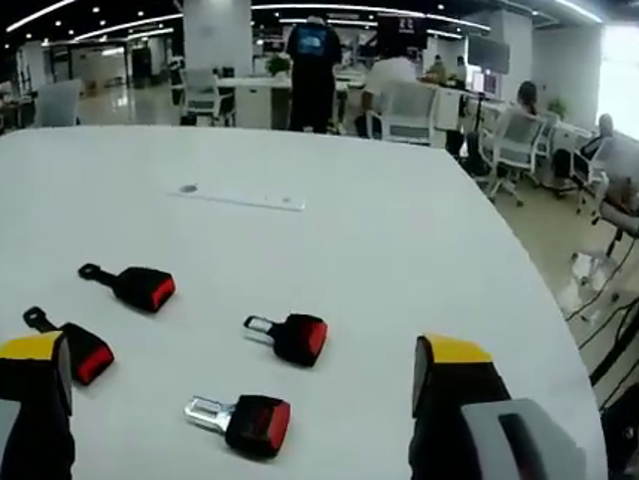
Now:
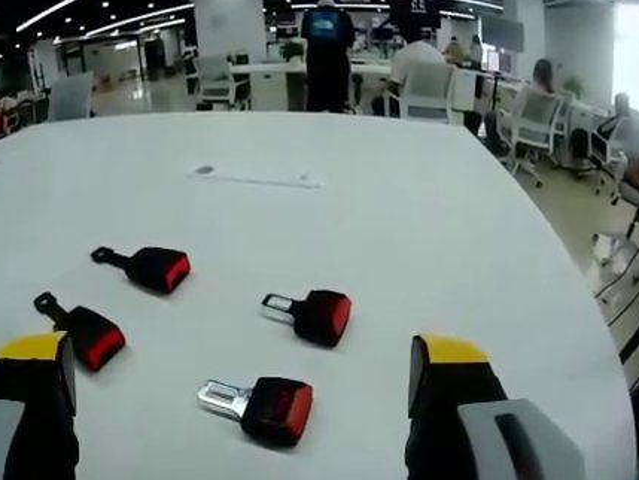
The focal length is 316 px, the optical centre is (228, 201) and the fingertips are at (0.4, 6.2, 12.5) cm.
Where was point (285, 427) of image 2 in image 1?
[265, 440]
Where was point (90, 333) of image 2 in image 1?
[79, 349]
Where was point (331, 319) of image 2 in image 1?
[308, 341]
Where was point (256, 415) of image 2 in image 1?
[239, 430]
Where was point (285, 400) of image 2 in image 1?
[265, 416]
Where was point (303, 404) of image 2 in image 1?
[281, 420]
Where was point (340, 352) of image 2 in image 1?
[317, 372]
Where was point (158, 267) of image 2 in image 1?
[144, 286]
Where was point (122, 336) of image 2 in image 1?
[111, 352]
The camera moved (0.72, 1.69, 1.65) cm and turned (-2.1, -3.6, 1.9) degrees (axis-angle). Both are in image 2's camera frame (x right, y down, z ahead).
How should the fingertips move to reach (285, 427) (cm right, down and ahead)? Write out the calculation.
Match in image 1: (265, 440)
Lens distortion: too large to triangulate
Estimated depth ≈ 18.2 cm
Right of the camera ≈ 4.1 cm
Down from the camera ≈ 16.2 cm
Offset = (right, down, depth) - fingertips = (4.1, 16.2, 18.2) - (0.4, 6.2, 12.5) = (3.7, 10.0, 5.7) cm
Would closing now pinch that exact spot? no
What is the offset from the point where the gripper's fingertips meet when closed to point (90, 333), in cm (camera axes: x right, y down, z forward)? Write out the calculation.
Match in image 1: (79, 349)
Lens distortion: too large to triangulate
Estimated depth ≈ 27.2 cm
Right of the camera ≈ -13.7 cm
Down from the camera ≈ 13.0 cm
Offset = (right, down, depth) - fingertips = (-13.7, 13.0, 27.2) - (0.4, 6.2, 12.5) = (-14.1, 6.8, 14.7) cm
Would closing now pinch that exact spot? no
